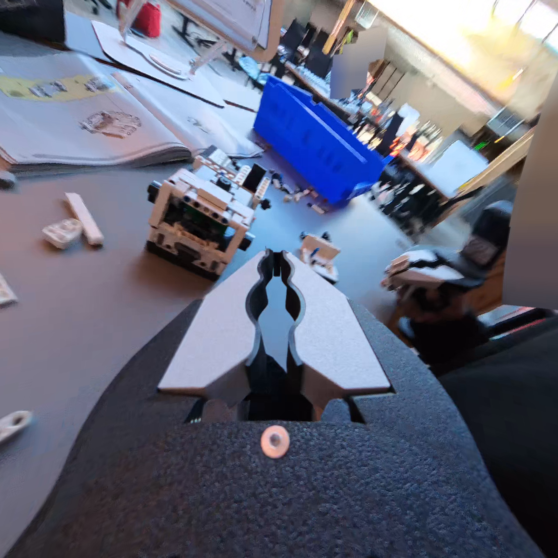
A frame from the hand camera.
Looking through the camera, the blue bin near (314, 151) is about 48.6 centimetres away.
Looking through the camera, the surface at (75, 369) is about 13.4 centimetres away.
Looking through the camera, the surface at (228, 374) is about 6.7 centimetres away.
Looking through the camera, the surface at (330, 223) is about 44.7 centimetres away.
